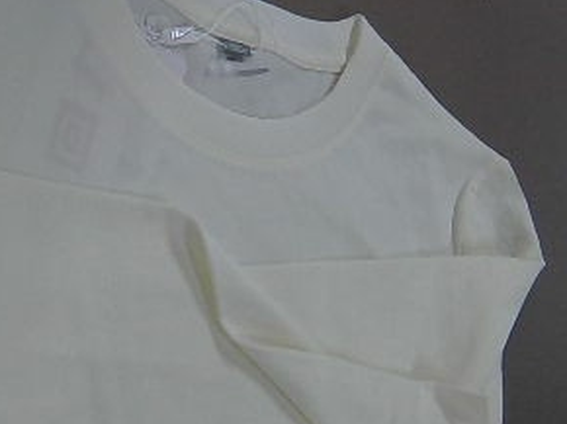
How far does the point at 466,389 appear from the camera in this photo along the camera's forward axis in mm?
529

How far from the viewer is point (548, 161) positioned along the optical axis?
638 millimetres

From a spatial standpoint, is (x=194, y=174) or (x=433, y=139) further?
(x=433, y=139)

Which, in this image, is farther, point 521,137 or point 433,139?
point 521,137

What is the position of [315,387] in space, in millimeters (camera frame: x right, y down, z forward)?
(16, 86, 447)

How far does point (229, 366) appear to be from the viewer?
0.42 meters

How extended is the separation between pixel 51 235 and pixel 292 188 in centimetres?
14.4

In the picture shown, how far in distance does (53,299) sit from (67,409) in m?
0.04

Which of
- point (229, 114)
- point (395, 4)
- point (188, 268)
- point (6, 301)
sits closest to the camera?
point (6, 301)

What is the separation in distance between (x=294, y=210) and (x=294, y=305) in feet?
0.16

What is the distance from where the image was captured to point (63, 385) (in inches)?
14.14

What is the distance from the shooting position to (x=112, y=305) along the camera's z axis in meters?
0.38

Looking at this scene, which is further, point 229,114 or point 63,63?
point 229,114

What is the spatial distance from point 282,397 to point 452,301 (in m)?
0.15

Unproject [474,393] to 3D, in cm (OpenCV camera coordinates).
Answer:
(10.6, 10.2, 52.3)

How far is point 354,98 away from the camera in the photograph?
0.52 metres

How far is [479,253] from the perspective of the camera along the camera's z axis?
1.877 feet

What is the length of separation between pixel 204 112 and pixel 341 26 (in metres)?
0.12

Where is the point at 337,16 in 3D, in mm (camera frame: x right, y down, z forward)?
(29, -108, 517)

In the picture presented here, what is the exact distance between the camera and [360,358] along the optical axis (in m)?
0.48

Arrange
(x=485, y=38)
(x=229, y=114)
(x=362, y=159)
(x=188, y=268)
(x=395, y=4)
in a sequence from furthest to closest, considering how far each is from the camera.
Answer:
1. (x=485, y=38)
2. (x=395, y=4)
3. (x=362, y=159)
4. (x=229, y=114)
5. (x=188, y=268)

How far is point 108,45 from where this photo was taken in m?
0.41

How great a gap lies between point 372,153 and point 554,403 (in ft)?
0.69
